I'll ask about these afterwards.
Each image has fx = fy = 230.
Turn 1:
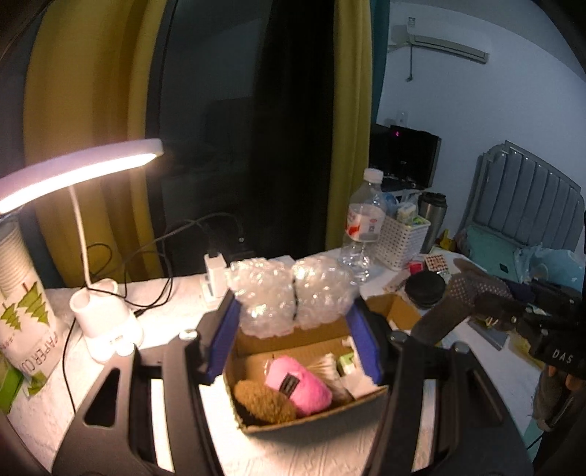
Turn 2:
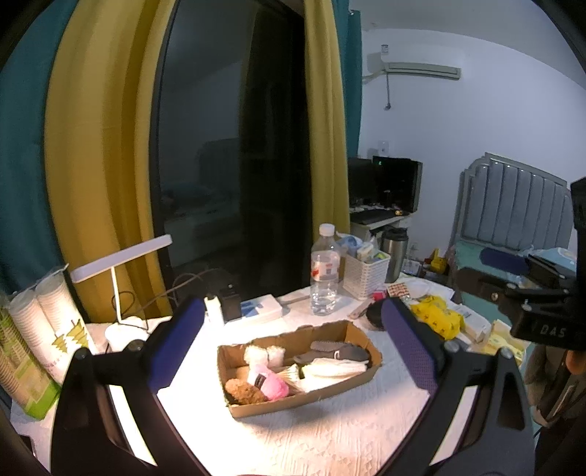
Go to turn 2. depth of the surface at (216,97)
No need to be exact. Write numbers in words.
Seventy-four centimetres
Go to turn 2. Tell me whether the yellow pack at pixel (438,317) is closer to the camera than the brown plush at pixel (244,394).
No
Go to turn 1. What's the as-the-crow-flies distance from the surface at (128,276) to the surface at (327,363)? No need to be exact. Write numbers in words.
Fifty centimetres
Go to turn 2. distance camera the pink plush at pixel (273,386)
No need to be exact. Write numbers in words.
Twenty-seven centimetres
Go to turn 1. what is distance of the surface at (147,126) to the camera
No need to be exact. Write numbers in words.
Forty-seven centimetres
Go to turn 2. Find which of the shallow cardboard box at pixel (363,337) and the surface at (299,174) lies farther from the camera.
The surface at (299,174)
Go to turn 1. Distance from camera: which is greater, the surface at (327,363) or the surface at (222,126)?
The surface at (222,126)
